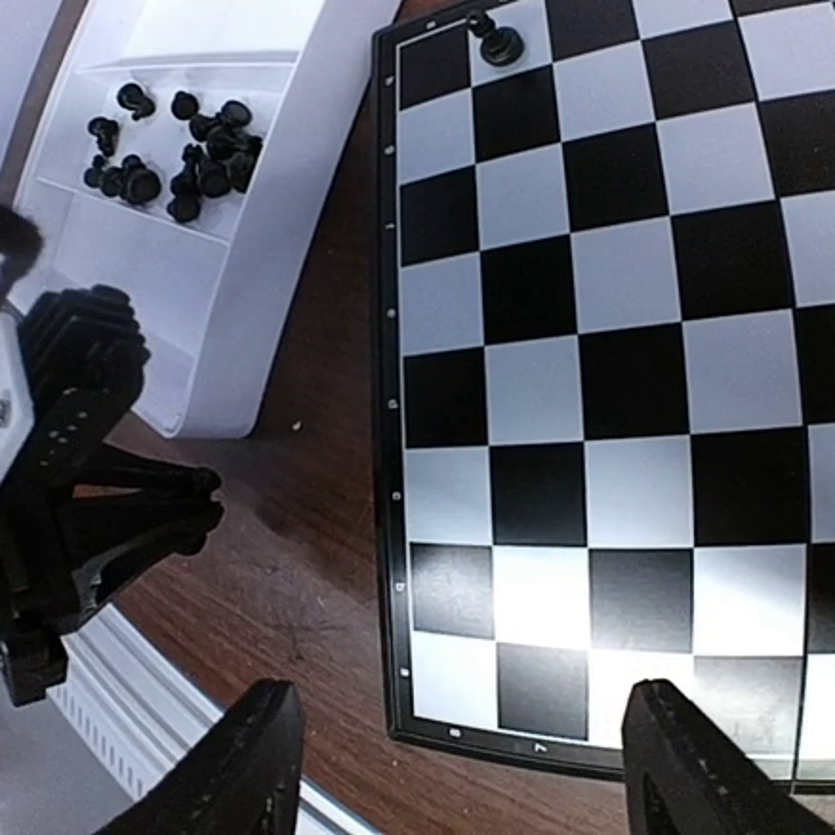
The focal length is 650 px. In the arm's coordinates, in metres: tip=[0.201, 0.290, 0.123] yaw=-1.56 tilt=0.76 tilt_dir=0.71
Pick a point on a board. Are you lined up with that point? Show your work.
Board: at (715, 302)
Spot straight below the gripper: (638, 601)
Gap right in the image: about 0.026 m
Gap up in the image: about 0.083 m
Image right, in the arm's axes = (cos(yaw), sin(yaw)) = (cos(-1.56), sin(-1.56)) = (0.011, -1.000)
Image up, in the arm's axes = (-sin(yaw), cos(yaw)) = (1.000, 0.011)
Move = gap right * image right + gap up * image up = 0.026 * (0.011, -1.000) + 0.083 * (1.000, 0.011) = (0.083, -0.025) m
New position = tip + move = (0.201, 0.290) + (0.083, -0.025) = (0.284, 0.265) m
Length of the move = sqrt(0.083^2 + (-0.025)^2) = 0.087 m
Lined up (within 0.02 m)? 0.087 >= 0.02, so no
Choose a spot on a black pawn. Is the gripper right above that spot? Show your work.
Black pawn: at (500, 42)
Spot straight below the gripper: (638, 601)
Gap right in the image: about -0.030 m
Gap up in the image: about 0.181 m
Image right, in the arm's axes = (cos(yaw), sin(yaw)) = (cos(-1.56), sin(-1.56)) = (0.011, -1.000)
Image up, in the arm's axes = (-sin(yaw), cos(yaw)) = (1.000, 0.011)
Move = gap right * image right + gap up * image up = -0.030 * (0.011, -1.000) + 0.181 * (1.000, 0.011) = (0.181, 0.032) m
New position = tip + move = (0.201, 0.290) + (0.181, 0.032) = (0.382, 0.322) m
Length of the move = sqrt(0.181^2 + 0.032^2) = 0.184 m
Lined up (within 0.02 m)? 0.184 >= 0.02, so no
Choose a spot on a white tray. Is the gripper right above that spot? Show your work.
White tray: at (258, 14)
Spot straight below the gripper: (638, 601)
Gap right in the image: about -0.184 m
Gap up in the image: about 0.283 m
Image right, in the arm's axes = (cos(yaw), sin(yaw)) = (cos(-1.56), sin(-1.56)) = (0.011, -1.000)
Image up, in the arm's axes = (-sin(yaw), cos(yaw)) = (1.000, 0.011)
Move = gap right * image right + gap up * image up = -0.184 * (0.011, -1.000) + 0.283 * (1.000, 0.011) = (0.281, 0.187) m
New position = tip + move = (0.201, 0.290) + (0.281, 0.187) = (0.482, 0.477) m
Length of the move = sqrt(0.281^2 + 0.187^2) = 0.338 m
Lined up (within 0.02 m)? 0.338 >= 0.02, so no
